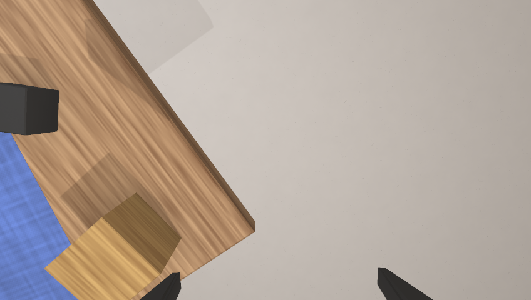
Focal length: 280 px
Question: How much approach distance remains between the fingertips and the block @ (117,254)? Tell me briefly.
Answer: About 5.6cm along the axis.

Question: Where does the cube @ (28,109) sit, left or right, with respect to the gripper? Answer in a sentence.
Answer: It's left for the cube @ (28,109).

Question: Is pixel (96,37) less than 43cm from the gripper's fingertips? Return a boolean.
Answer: true

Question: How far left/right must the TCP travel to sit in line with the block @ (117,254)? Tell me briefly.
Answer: Close to 11.2cm left.

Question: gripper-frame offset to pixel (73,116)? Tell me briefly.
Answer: Should be 17.1cm left, 7.5cm up and 11.6cm forward.

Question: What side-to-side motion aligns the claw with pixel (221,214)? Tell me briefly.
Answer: Approximately 4.7cm left.

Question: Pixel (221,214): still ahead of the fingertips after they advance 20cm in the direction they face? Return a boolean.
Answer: false

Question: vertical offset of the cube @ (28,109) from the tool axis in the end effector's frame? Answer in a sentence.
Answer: It's 8.2cm up.

